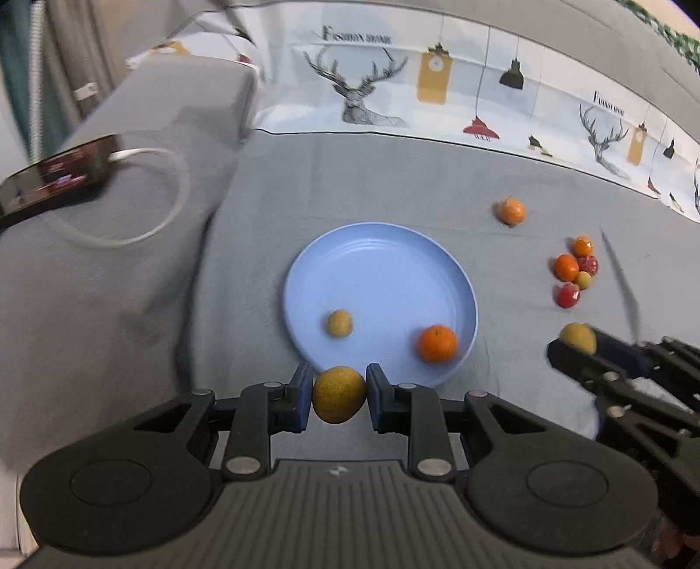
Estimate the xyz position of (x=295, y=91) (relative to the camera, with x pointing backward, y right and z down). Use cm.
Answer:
(-52.7, -8.7, -38.0)

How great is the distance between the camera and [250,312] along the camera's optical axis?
0.321 m

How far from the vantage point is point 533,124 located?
1.825 feet

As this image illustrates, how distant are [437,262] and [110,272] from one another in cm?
32.4

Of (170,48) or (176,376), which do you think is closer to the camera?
(176,376)

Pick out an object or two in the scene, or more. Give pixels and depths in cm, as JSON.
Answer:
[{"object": "grey woven cover", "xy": [393, 175], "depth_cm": 46.0}, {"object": "orange", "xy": [438, 343], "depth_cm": 29.4}, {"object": "small yellow fruit", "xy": [340, 323], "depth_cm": 30.4}]

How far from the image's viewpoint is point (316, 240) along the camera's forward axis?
34.7cm

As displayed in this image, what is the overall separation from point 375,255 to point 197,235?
0.195 m

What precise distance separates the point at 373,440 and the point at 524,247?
33.2cm

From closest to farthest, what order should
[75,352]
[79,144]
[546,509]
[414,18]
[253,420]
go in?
[546,509] → [253,420] → [75,352] → [79,144] → [414,18]

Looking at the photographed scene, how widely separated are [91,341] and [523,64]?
788mm

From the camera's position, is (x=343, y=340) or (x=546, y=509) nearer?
(x=546, y=509)

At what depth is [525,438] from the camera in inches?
2.48

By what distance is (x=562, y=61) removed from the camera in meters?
0.436

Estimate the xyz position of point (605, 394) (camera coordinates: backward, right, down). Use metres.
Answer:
(-0.111, 0.126, 0.049)

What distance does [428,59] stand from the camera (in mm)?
488

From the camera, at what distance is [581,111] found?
0.513 m

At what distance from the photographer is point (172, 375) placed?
0.234 metres
